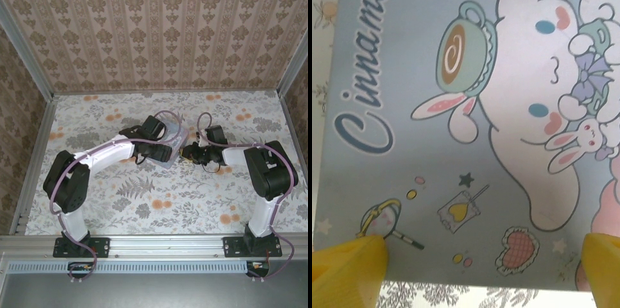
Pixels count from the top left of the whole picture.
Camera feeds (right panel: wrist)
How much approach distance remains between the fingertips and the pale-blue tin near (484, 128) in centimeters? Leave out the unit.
2.6
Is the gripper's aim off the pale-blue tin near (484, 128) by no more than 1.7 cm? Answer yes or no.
no
